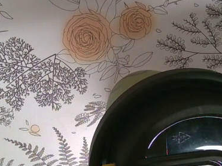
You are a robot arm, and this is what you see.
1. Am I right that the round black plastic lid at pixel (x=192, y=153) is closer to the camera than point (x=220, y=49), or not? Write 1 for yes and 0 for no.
1
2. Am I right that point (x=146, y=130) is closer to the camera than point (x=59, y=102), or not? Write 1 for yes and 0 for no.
1
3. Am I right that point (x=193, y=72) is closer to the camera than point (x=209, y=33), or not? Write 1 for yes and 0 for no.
1
